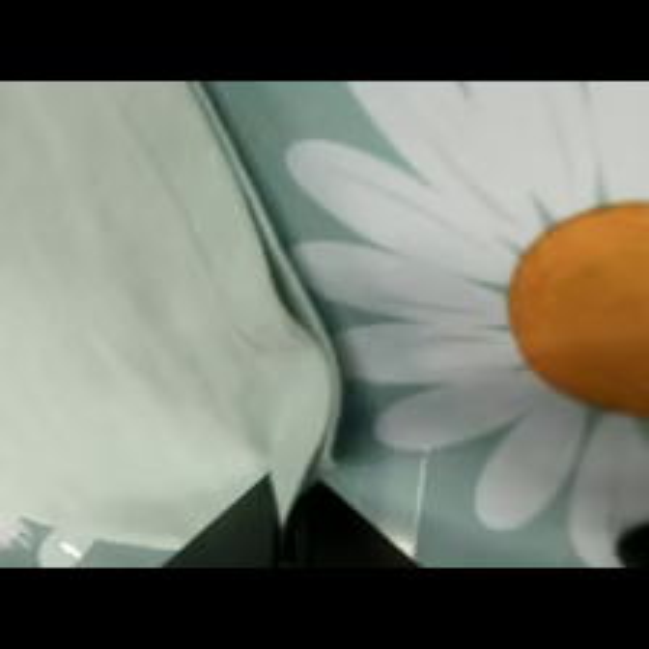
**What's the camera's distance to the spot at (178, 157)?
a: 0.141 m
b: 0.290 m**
a: 0.141 m

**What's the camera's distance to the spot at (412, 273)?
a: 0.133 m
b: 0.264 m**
a: 0.133 m

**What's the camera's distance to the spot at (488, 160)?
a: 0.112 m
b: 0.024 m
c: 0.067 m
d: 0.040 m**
a: 0.112 m

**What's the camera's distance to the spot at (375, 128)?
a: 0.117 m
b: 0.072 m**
a: 0.117 m

